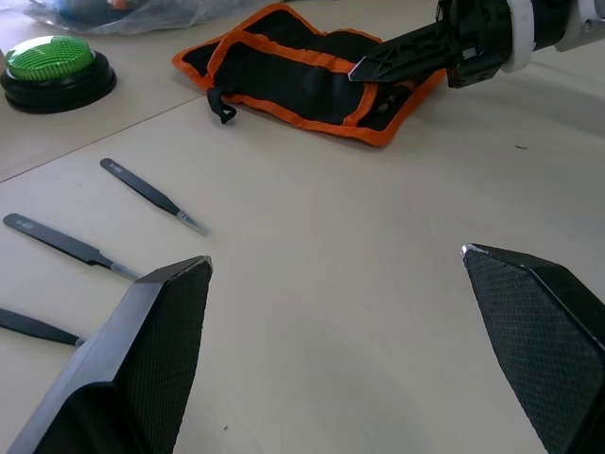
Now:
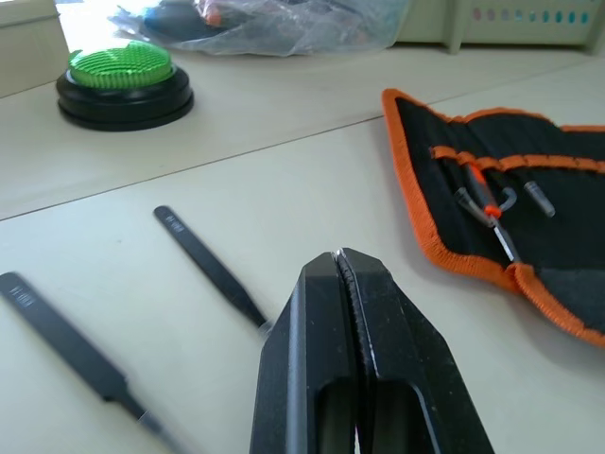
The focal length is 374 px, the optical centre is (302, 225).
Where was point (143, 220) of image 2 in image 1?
[94, 170]
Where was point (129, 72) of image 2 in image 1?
[58, 63]
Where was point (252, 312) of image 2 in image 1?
[172, 208]
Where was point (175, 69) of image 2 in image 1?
[95, 54]
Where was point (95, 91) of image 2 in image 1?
[34, 83]
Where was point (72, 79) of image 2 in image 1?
[13, 76]
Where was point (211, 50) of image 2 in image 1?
[124, 31]
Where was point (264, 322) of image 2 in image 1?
[179, 211]
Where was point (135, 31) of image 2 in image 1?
[53, 22]
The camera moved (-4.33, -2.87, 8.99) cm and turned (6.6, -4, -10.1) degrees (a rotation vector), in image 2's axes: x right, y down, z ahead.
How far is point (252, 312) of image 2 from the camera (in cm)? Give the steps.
Match in image 1: (172, 208)
Lens distortion: small
Without the rotation = (172, 208) rotated by (-6.6, 4, 10.1) degrees = (202, 231)
Disparity in y = 231 - 312 = -81 px
Pixels from centre = 231 - 225 = 6 px
Depth = (focal length · move down - pixels from centre · move ahead) / disparity = (374 · (-2.87) - 6 · 8.99) / (-81) = (-1073.38 - 53.94) / (-81) = -1127.32 / (-81) = 13.9 cm
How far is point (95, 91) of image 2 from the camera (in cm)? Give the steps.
Match in image 1: (34, 83)
Lens distortion: small
Without the rotation = (34, 83) rotated by (-6.6, 4, 10.1) degrees = (104, 97)
Disparity in x = 104 - 95 = 9 px, too small to triangulate
Estimated depth ≈ 22.9 cm
